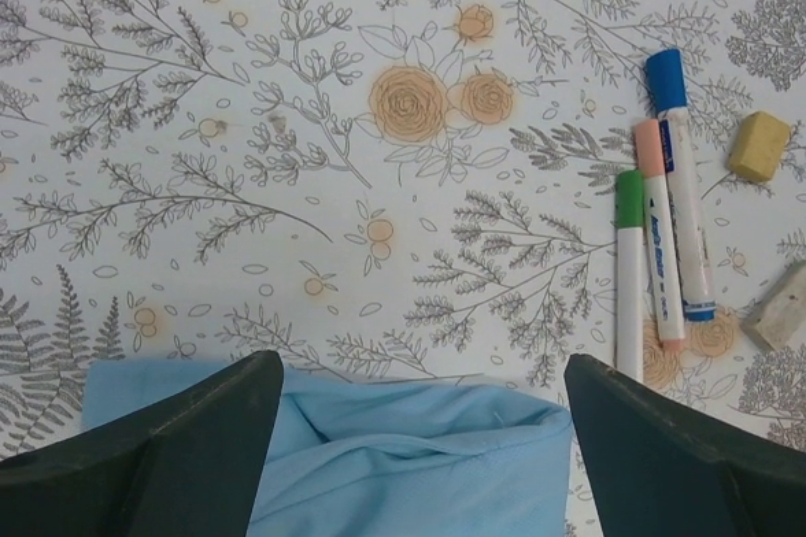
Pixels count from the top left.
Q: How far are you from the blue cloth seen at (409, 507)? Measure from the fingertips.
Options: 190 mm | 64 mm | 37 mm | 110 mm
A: 110 mm
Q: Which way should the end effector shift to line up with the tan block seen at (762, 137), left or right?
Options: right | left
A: right
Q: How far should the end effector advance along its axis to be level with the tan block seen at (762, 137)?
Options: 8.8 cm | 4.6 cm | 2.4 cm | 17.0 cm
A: 17.0 cm
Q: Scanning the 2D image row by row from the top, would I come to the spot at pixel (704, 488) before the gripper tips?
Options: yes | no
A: no
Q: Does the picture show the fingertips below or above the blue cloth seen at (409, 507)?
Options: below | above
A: above
